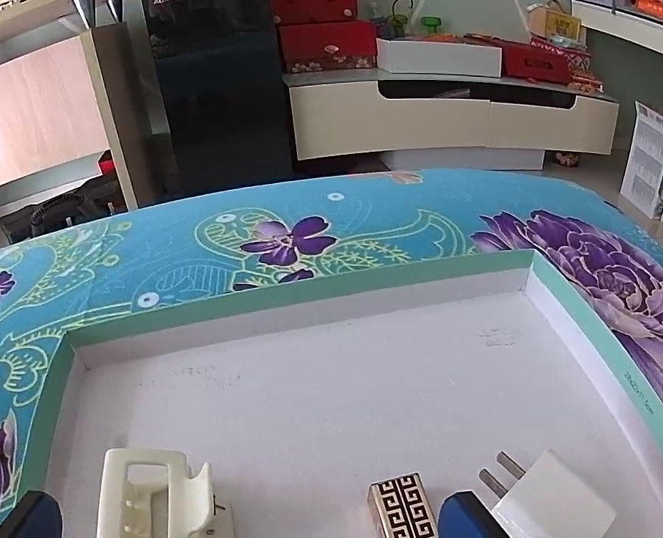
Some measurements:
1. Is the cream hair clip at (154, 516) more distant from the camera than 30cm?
No.
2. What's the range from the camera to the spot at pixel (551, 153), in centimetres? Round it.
164cm.
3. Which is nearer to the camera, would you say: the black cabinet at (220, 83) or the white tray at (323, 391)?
The white tray.
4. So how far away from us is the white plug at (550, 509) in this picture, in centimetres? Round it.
13cm.
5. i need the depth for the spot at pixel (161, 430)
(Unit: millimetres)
197mm.
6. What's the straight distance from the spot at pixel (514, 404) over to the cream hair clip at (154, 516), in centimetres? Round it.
17cm.
